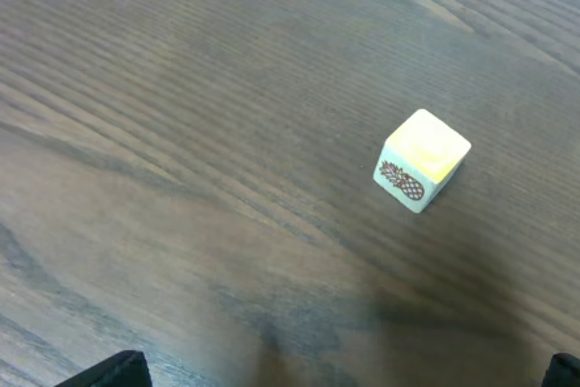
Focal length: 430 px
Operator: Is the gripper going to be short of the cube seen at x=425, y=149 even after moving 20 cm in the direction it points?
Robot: No
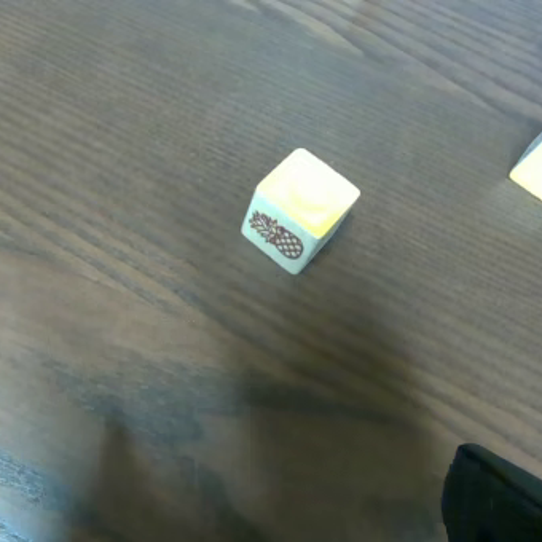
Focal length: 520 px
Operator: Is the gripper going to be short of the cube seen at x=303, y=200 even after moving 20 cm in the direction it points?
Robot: No
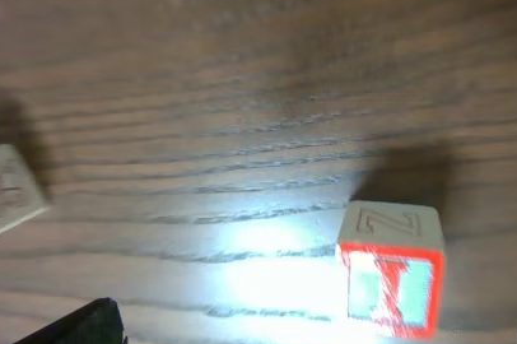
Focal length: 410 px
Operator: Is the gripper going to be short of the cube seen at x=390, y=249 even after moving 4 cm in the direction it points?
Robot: No
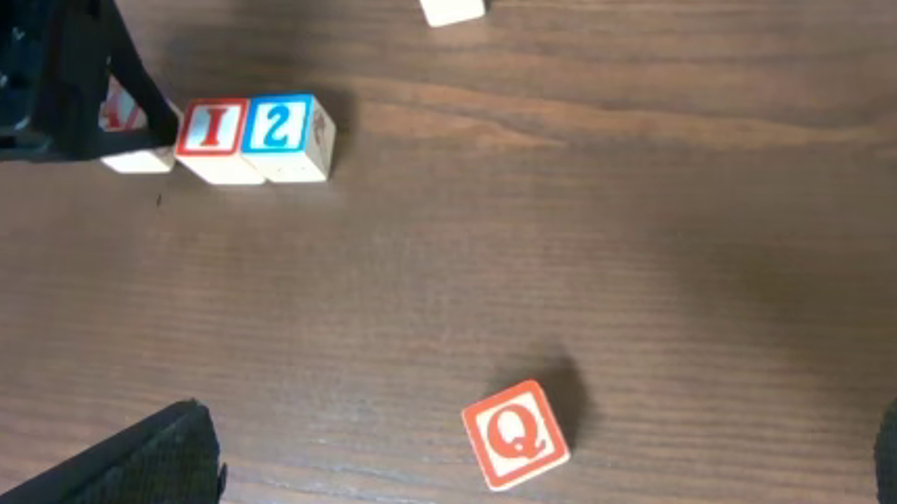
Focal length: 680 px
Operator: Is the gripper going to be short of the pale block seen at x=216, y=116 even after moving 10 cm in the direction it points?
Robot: Yes
